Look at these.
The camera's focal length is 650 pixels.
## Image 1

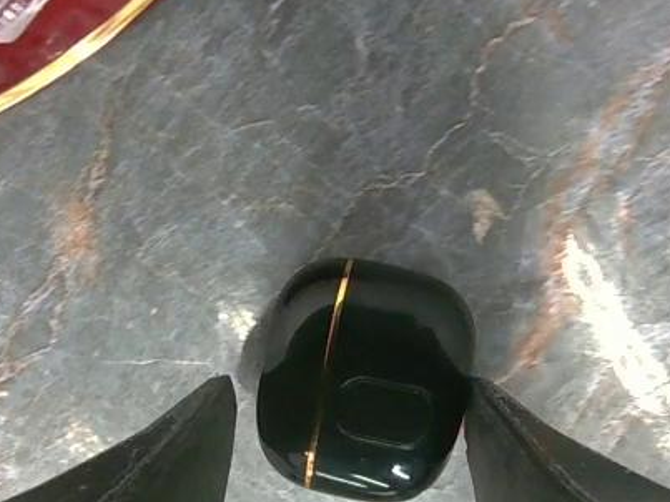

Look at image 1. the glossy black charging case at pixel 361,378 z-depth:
13 cm
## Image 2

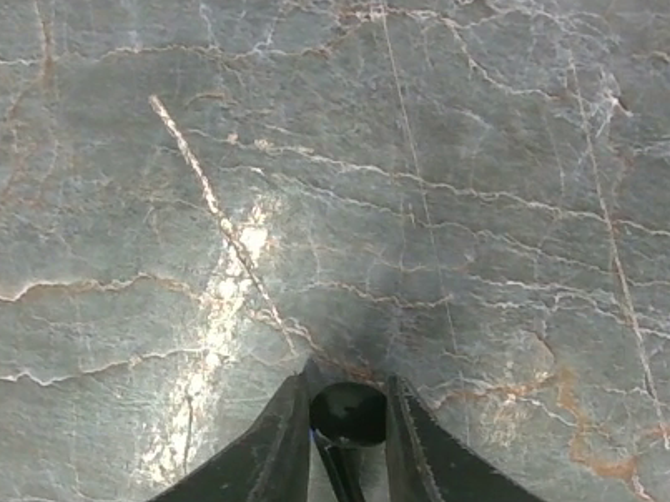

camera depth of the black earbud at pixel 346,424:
14 cm
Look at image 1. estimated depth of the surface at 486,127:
14 cm
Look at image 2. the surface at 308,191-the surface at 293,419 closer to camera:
The surface at 293,419
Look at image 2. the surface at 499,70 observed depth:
15 cm
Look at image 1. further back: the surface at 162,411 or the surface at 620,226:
The surface at 162,411
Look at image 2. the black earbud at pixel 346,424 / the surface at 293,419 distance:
3 cm
